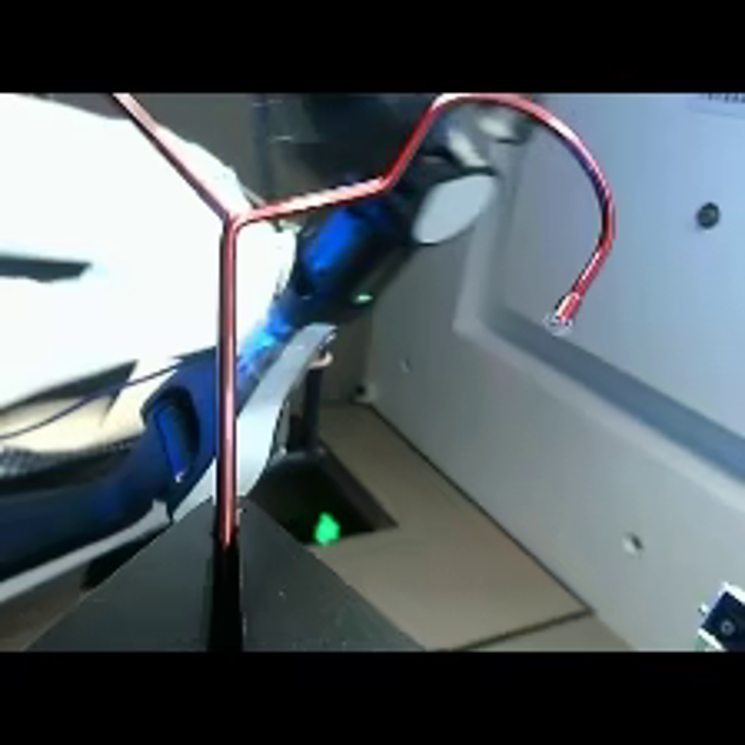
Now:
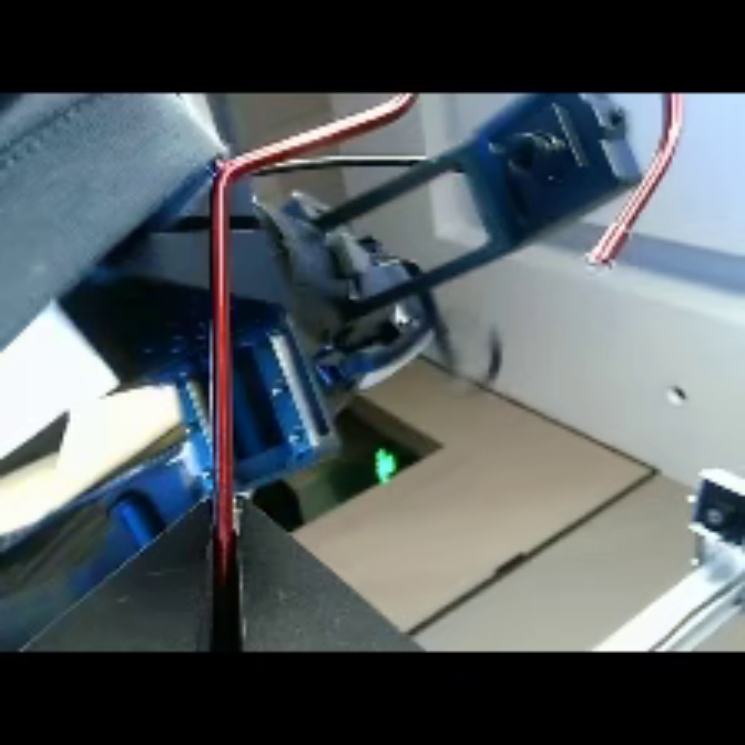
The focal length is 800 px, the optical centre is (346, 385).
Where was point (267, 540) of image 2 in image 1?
on the gripper
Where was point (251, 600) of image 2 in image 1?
on the gripper
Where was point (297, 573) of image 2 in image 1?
on the gripper
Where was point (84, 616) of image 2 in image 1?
on the gripper
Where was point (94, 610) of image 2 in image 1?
on the gripper
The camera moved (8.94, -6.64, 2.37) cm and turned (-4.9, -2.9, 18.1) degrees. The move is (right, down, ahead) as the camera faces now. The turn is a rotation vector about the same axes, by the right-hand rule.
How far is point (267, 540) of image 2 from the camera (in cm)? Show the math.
In image 1: it moves with the camera, so can't triangulate
Depth ≈ 13.7 cm
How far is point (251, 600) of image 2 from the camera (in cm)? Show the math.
In image 1: it moves with the camera, so can't triangulate
Depth ≈ 11.4 cm
